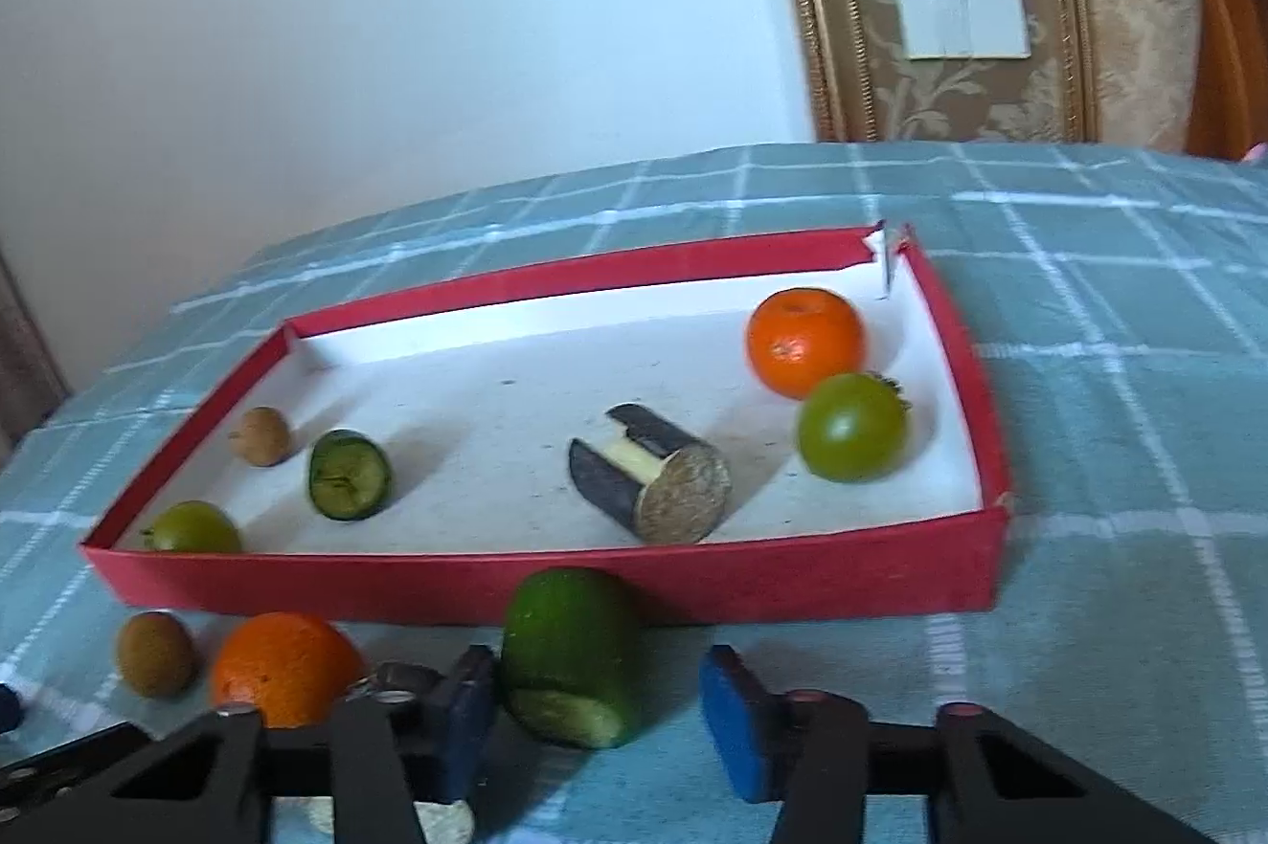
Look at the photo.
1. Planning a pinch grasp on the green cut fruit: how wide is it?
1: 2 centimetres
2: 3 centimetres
2
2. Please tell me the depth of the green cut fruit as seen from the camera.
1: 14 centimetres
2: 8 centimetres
1
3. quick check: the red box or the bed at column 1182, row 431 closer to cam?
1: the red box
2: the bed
1
